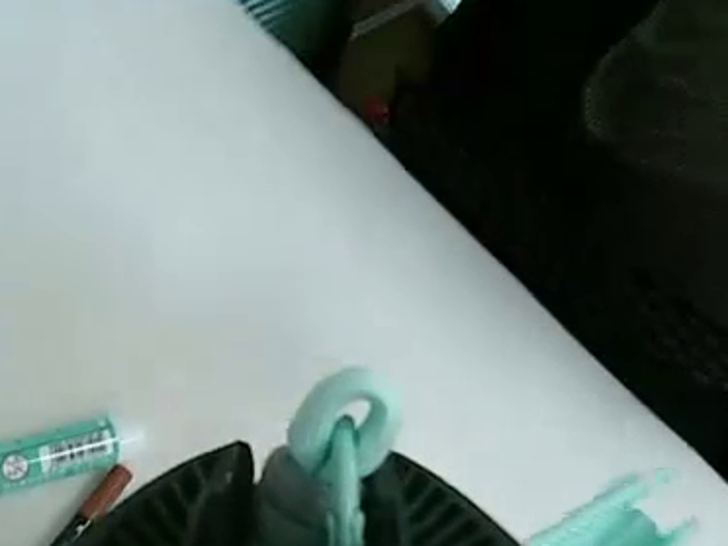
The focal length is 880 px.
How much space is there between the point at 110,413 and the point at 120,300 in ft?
0.17

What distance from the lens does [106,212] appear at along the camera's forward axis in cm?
40.1

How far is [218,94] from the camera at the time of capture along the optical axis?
453 mm

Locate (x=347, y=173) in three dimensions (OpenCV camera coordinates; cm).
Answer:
(-0.9, -5.1, 45.8)

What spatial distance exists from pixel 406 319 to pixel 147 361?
5.00 inches

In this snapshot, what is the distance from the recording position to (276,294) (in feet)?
1.35

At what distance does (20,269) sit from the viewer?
374 millimetres

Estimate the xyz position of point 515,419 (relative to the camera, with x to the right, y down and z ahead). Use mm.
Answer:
(73, 71, 425)

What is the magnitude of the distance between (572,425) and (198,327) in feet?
0.62

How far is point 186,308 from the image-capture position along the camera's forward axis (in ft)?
1.29

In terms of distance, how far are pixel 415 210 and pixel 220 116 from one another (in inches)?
4.35

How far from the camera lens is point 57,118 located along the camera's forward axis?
16.34 inches

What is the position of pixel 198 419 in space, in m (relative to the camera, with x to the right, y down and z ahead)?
(-0.070, 0.062, 0.370)

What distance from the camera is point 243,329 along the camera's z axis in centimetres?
39.7

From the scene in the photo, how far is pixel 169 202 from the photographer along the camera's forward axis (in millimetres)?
414

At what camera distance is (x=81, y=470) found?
0.34m

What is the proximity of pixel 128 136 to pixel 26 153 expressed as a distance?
0.156 ft

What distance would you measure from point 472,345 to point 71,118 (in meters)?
0.22
